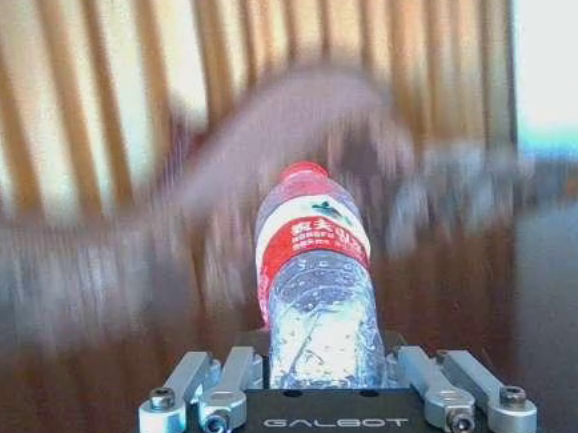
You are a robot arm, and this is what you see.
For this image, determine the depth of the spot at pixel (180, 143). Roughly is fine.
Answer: 1.6 meters
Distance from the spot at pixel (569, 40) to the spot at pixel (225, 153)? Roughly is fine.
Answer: 1.4 meters
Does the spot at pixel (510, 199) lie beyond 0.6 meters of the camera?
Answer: yes
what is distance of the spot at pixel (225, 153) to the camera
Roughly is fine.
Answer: 1.5 meters
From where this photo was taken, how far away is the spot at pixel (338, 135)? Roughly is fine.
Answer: 1.5 meters
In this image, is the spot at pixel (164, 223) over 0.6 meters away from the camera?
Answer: yes
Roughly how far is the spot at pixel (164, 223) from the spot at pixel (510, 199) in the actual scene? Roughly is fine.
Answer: 0.8 meters
